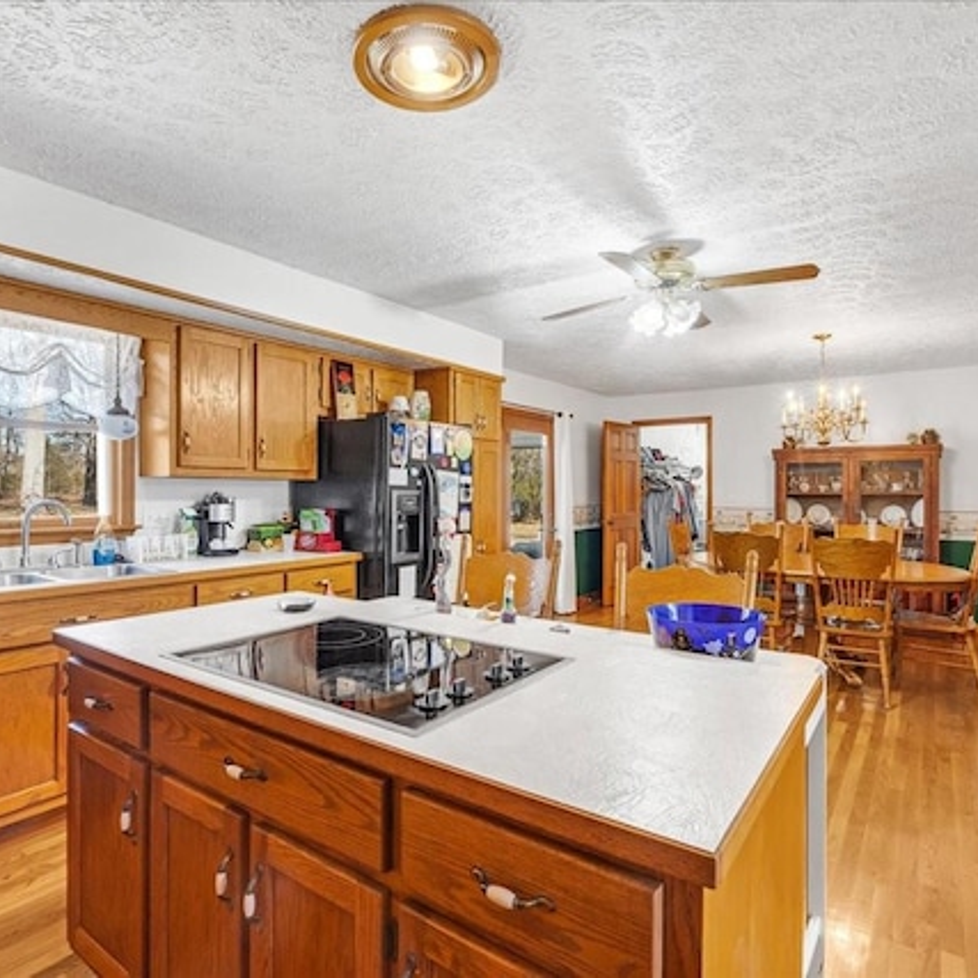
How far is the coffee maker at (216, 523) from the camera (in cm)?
340.6
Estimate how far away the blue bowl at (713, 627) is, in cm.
147.2
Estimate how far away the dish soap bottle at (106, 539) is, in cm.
299.0
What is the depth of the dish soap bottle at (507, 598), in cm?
173.2
